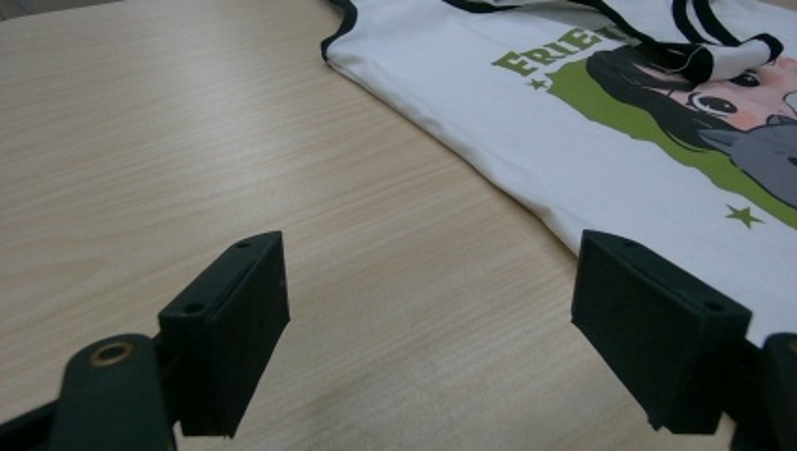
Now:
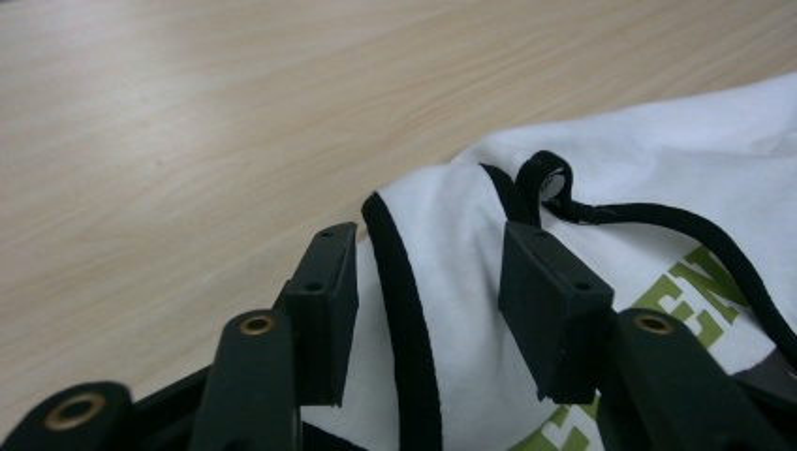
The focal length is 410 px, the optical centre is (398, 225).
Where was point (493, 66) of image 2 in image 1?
out of view
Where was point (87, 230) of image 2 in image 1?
[315, 24]
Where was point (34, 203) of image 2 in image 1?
[293, 19]
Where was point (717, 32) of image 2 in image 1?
out of view
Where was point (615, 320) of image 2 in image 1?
on the gripper
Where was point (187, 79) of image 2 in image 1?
out of view
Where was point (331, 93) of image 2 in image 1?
out of view
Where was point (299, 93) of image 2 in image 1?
out of view
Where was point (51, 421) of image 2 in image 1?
on the gripper
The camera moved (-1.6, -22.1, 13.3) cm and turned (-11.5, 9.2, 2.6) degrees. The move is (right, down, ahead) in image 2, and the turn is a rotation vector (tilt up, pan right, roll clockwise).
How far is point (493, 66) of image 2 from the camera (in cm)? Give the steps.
Match in image 1: out of view, so can't triangulate
Depth by eye ≈ 20.9 cm
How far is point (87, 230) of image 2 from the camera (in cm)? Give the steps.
Match in image 1: (315, 24)
Lens distortion: small
With the camera's turn undone = (315, 24) rotated by (11.5, -9.2, -2.6) degrees = (213, -100)
Parallax in y = -100 - 230 = -330 px
Pixels from centre = -100 - 225 = -325 px
Depth = (focal length · move down - pixels from centre · move ahead) / parallax = (410 · (-22.1) - (-325) · 13.3) / (-330) = (-9061 - (-4322.5)) / (-330) = -4738.5 / (-330) = 14.4 cm
